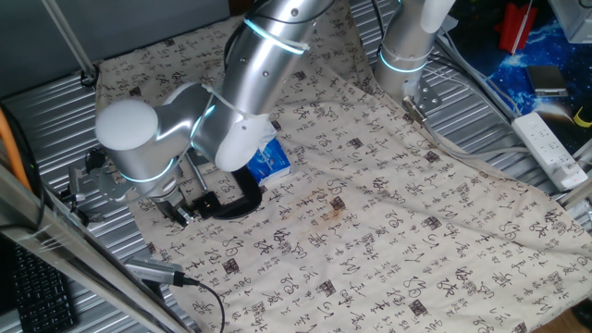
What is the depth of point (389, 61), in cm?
109.3
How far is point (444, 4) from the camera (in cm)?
91.1
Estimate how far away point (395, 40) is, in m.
1.032
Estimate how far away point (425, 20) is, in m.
0.943
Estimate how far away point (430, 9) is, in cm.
90.4
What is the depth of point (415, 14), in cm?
94.2
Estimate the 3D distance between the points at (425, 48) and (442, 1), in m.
0.152
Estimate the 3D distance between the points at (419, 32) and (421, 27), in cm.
1.8
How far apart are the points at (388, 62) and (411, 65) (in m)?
0.060
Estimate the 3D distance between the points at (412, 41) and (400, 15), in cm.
6.6
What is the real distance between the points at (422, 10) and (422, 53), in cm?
14.6
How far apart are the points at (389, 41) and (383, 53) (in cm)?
5.4
